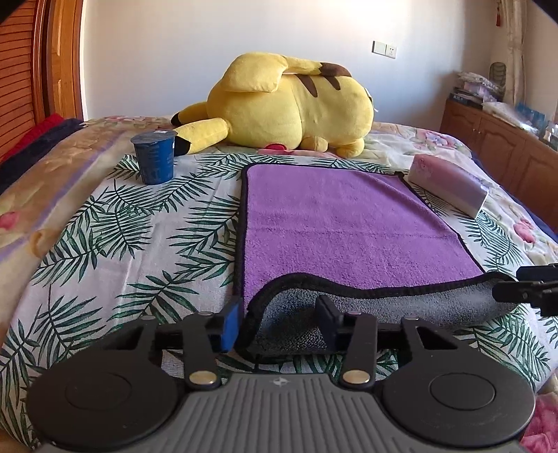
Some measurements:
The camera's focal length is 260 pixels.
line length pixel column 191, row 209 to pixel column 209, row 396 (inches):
10.1
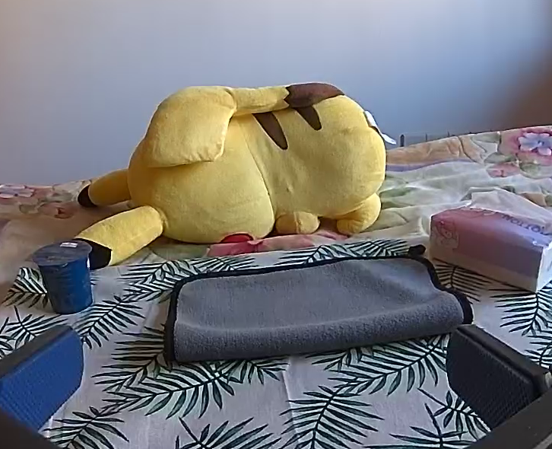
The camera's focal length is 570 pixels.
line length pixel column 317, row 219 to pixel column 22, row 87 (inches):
51.1
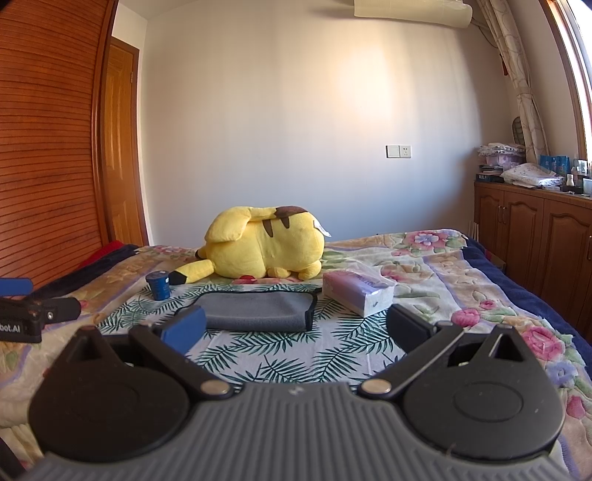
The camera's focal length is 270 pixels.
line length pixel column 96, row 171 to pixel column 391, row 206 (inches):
65.8
